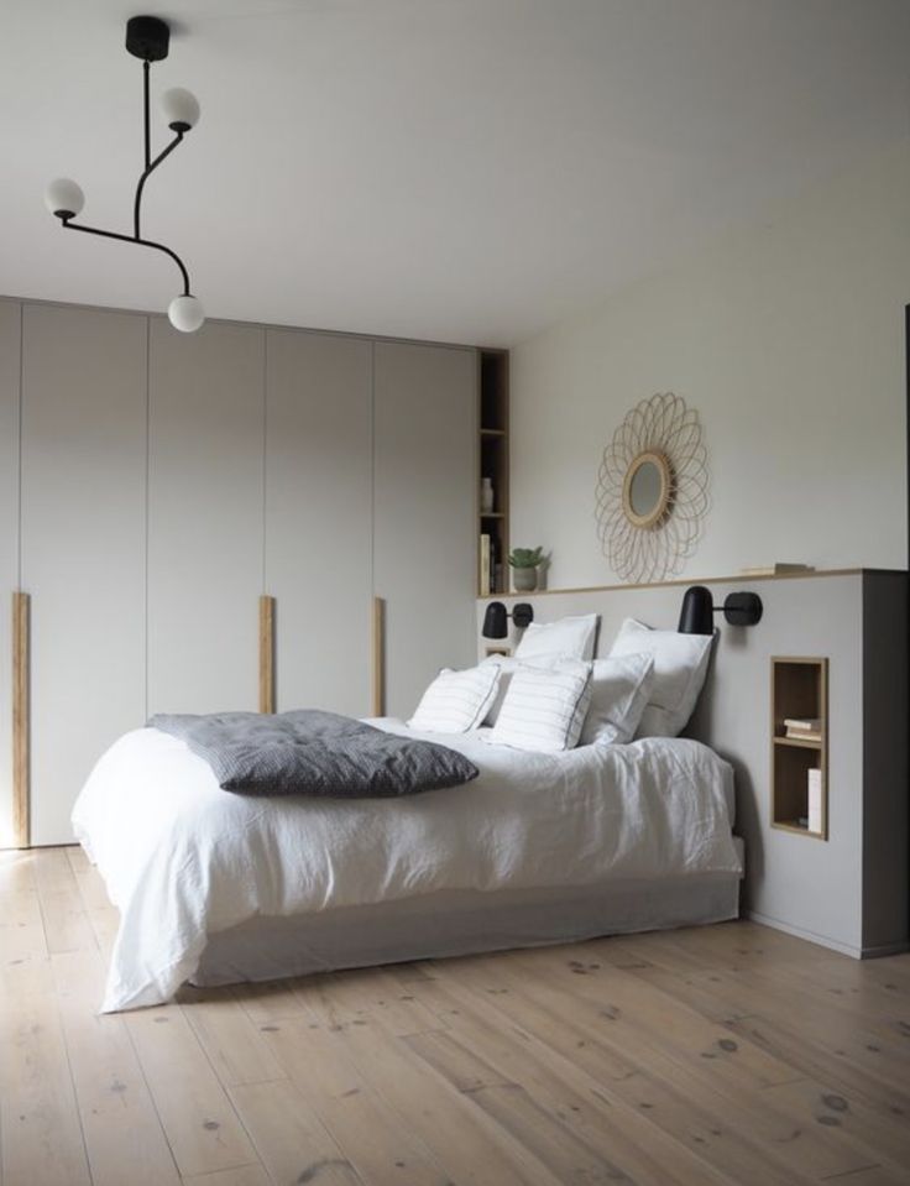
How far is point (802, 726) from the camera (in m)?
3.660
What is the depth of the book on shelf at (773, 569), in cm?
390.8
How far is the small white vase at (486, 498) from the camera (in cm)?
616.4
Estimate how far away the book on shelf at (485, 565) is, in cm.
608.2
